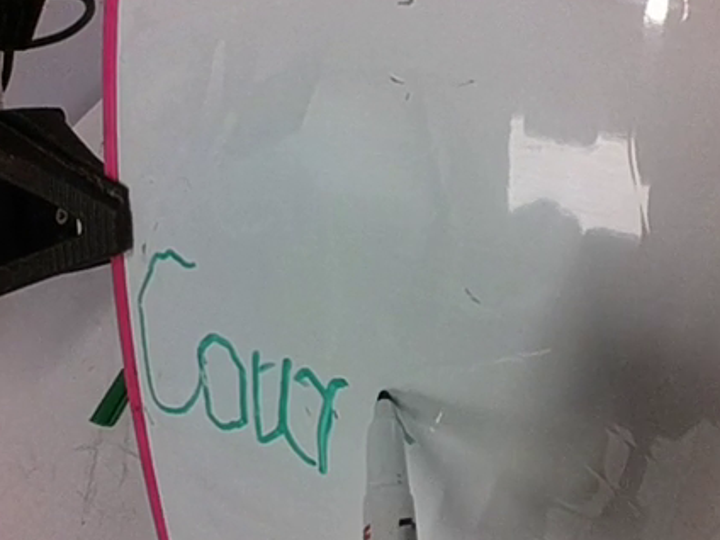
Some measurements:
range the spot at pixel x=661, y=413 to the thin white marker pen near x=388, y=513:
6.0 cm
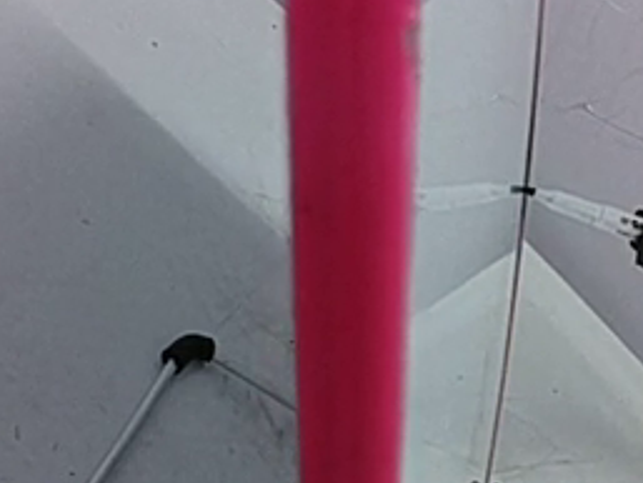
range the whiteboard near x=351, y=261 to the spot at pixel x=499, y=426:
45.3 cm
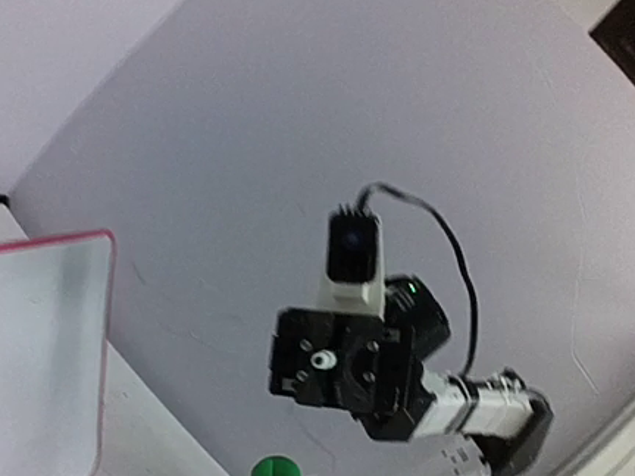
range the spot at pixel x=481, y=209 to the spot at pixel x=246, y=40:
47.7 cm
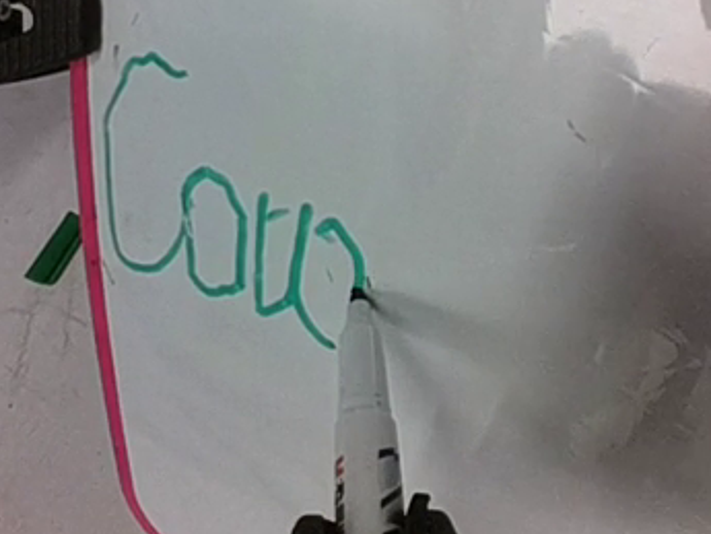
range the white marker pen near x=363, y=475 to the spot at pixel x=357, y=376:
2.3 cm
